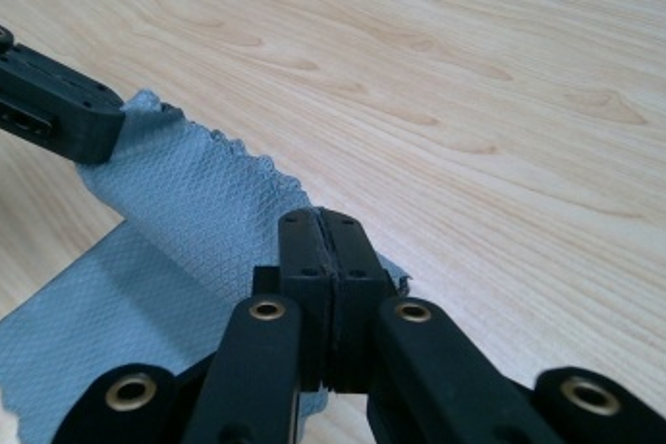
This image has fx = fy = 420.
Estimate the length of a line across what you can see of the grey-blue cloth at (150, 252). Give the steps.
Real size ≈ 12.9 cm
Opposite edges: (20, 437), (230, 142)
Size in the image = sqrt((230 - 20)^2 + (437 - 142)^2) = 362 px
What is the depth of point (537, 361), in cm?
14.6
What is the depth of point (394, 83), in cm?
24.5
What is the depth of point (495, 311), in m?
0.16
